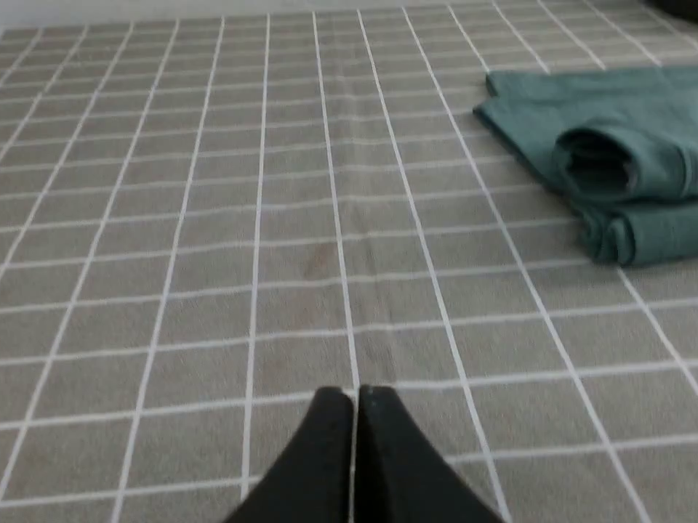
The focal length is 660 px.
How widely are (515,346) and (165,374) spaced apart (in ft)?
0.530

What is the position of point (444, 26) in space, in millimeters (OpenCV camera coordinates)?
(94, -231, 651)

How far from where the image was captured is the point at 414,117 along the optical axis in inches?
19.69

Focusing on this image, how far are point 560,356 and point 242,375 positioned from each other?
144mm

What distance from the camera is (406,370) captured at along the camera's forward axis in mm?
295

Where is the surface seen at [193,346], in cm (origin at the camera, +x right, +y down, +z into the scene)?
(-7.5, 4.1, 31.4)

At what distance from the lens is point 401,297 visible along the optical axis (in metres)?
0.336

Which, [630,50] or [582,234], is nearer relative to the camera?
[582,234]

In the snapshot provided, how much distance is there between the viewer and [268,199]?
41.8 cm

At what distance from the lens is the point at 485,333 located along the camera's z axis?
0.311 meters

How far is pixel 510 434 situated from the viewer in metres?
0.265

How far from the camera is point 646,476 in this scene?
0.809 feet

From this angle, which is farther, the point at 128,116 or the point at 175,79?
the point at 175,79

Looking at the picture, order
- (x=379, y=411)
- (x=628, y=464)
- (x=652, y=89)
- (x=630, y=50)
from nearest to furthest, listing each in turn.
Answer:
(x=379, y=411), (x=628, y=464), (x=652, y=89), (x=630, y=50)

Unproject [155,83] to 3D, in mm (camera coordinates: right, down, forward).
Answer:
(-169, -155, 575)

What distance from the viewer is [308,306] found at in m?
0.334

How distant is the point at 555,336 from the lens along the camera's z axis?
307 millimetres

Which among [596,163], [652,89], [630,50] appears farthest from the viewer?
[630,50]

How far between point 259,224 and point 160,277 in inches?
2.73

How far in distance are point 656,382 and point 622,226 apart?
0.271ft

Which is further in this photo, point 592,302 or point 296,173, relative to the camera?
point 296,173

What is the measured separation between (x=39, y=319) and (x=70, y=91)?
0.993 ft

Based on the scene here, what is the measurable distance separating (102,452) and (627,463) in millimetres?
207
